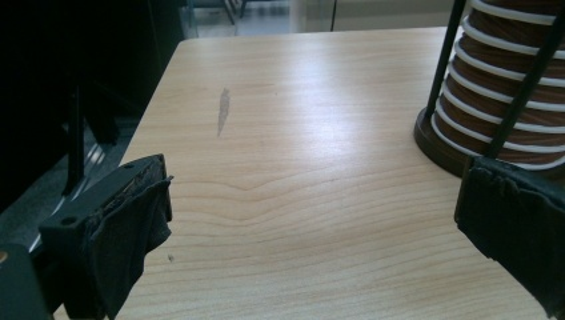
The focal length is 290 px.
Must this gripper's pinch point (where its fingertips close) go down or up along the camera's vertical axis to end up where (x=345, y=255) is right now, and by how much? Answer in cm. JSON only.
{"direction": "down", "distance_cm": 4.9}

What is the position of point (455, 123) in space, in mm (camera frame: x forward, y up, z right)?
(195, 25, 117)

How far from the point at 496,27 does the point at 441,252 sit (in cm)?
12.9

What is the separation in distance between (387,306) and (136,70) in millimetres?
1415

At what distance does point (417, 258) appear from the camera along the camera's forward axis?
0.501 feet

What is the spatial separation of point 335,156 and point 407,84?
0.158m

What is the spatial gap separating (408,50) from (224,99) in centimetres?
27.8

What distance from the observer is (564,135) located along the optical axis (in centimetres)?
17.1

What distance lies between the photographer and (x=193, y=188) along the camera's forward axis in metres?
0.195

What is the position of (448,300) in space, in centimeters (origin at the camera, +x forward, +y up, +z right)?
(13.5, -6.6, 7.8)

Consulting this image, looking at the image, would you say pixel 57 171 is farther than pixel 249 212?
Yes

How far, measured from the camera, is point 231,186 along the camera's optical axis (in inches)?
7.72

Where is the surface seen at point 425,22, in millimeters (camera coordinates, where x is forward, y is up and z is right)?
(1609, 775, 802)

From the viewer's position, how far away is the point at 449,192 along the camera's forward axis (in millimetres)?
189

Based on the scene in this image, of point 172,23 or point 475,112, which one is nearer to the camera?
point 475,112

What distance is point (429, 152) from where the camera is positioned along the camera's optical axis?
21.5cm

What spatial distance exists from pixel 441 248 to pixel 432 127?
10.1 cm

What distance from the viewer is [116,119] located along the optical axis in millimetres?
1418

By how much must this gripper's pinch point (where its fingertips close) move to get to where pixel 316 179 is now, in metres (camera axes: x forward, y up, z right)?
(0.089, -0.011, 0.014)

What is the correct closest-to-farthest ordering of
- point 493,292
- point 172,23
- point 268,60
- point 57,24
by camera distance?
point 493,292 < point 268,60 < point 57,24 < point 172,23

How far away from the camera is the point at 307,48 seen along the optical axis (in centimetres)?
41.7

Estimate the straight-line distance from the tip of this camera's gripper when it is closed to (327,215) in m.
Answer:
0.073

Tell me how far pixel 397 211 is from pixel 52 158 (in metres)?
1.403

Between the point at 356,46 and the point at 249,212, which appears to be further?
the point at 356,46

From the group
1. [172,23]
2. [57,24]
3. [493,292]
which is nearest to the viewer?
[493,292]

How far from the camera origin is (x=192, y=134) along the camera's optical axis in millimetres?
245

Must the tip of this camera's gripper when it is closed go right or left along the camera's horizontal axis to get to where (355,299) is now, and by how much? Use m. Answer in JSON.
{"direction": "right", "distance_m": 0.024}
